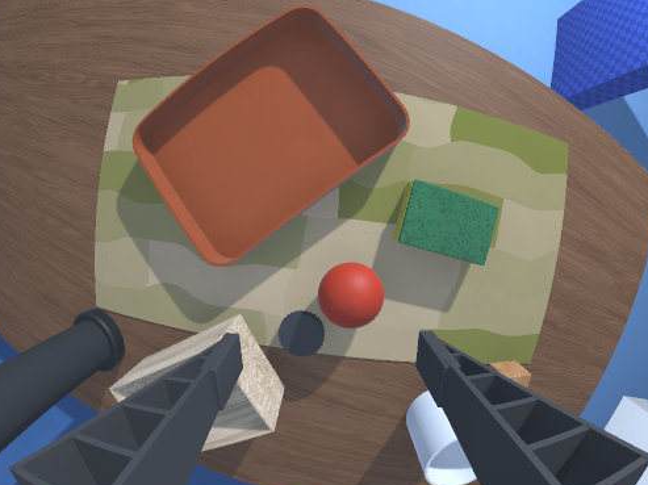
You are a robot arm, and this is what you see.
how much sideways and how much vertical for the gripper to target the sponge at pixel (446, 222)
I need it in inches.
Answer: Shift 4.8in right and 2.0in up.
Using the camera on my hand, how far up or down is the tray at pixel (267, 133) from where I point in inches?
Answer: Moving 5.8in up aligns it.
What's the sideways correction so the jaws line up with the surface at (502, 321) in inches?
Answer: Something like 8.8in right.
